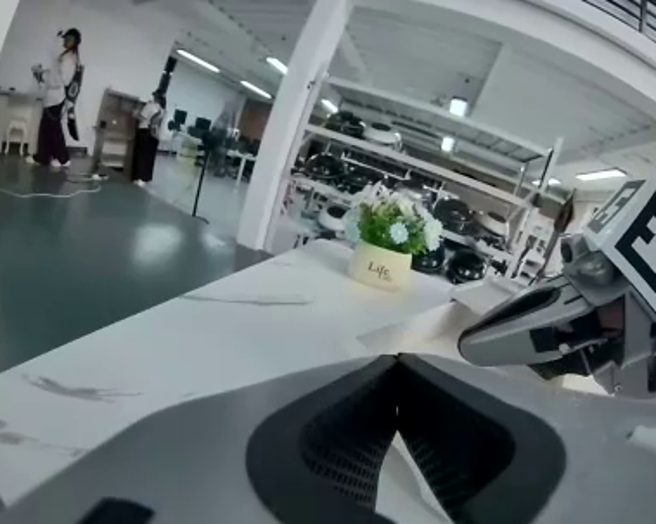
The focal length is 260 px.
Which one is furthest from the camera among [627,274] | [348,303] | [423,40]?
[423,40]

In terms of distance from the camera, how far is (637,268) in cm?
8.2

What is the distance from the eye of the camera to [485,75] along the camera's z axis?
2155mm

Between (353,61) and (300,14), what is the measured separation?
97.5 cm

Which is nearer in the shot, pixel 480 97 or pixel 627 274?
pixel 627 274

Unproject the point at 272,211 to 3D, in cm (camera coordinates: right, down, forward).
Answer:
(-48.9, -42.6, 229.1)

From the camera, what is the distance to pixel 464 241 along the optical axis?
5.633 feet

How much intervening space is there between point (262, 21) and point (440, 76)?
269.8 centimetres

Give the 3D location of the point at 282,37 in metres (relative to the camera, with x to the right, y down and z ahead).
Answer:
(-0.882, -3.334, 3.188)

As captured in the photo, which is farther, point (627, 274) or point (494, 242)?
point (494, 242)

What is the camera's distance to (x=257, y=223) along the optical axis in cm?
227.8

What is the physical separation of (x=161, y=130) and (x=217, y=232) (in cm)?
243.3

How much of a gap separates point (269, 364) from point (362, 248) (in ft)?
0.94

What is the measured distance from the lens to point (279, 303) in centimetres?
37.1

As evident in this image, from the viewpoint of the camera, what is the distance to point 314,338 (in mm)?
319

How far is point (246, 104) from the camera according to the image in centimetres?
551.3

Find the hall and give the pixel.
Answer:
(63, 97)

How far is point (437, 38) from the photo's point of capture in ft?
6.40
